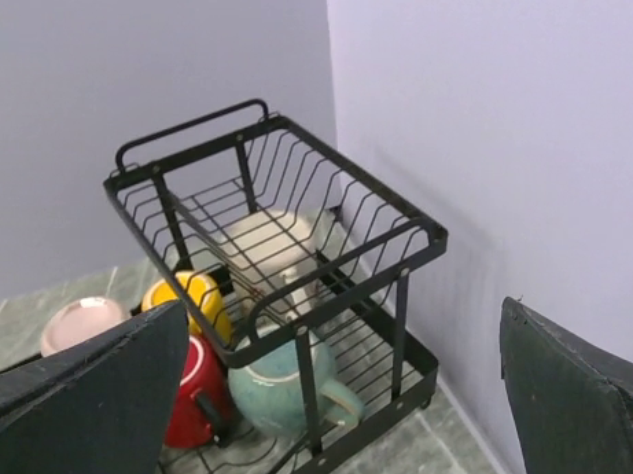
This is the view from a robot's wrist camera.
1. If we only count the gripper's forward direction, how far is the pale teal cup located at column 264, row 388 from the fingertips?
13.9 cm
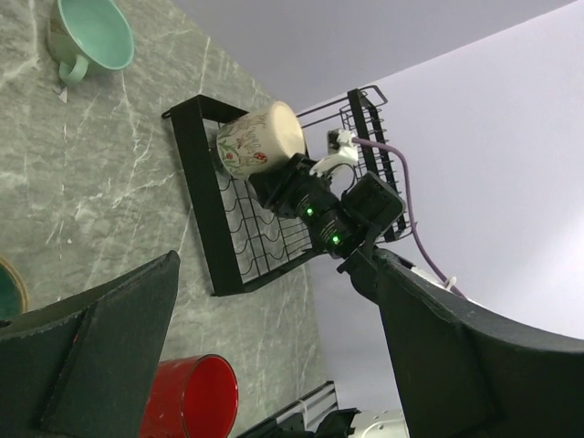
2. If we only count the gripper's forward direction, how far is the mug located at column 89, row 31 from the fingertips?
34.3 cm
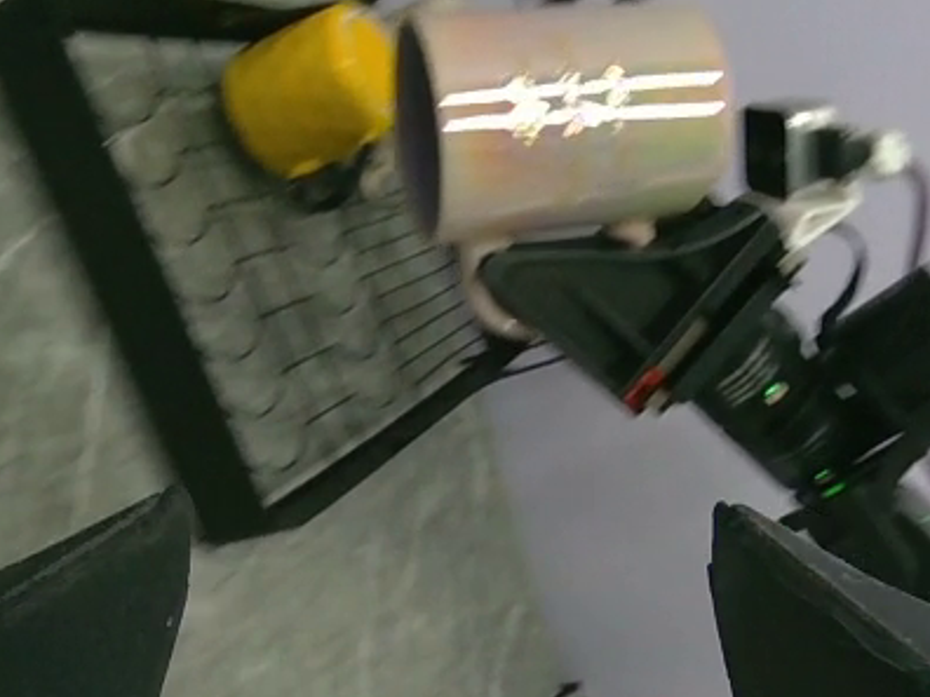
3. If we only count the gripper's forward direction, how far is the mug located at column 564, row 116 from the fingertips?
21.0 cm
